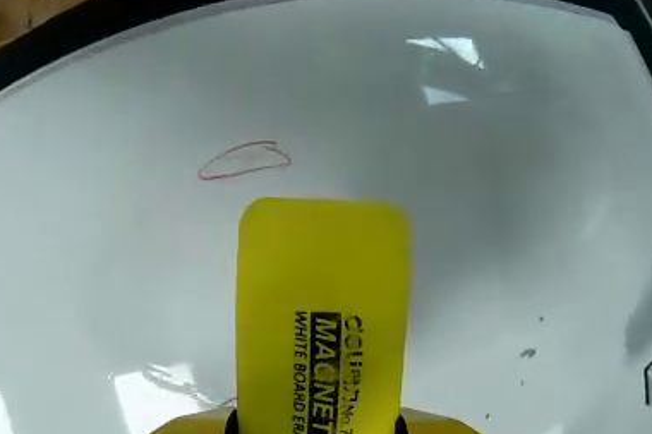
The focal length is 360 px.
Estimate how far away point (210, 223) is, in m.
0.23
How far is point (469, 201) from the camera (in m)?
0.24
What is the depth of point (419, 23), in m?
0.25
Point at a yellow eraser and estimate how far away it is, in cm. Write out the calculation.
Pixel: (325, 265)
Endpoints: (237, 368), (402, 368)
Apparent span = 402 - 237 = 165 px
True span ≈ 4.3 cm
Distance = focal length × true span / apparent span = 360 × 4.3 / 165 = 9.4 cm
